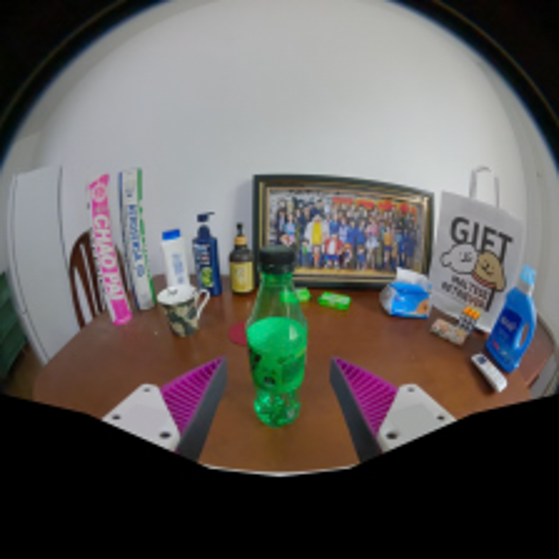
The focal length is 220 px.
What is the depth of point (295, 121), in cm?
58.0
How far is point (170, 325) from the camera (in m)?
0.44
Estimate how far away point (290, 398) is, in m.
0.24
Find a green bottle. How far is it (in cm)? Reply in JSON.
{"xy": [275, 328], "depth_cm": 19.5}
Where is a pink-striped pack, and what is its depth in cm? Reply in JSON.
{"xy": [118, 290], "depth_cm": 44.3}
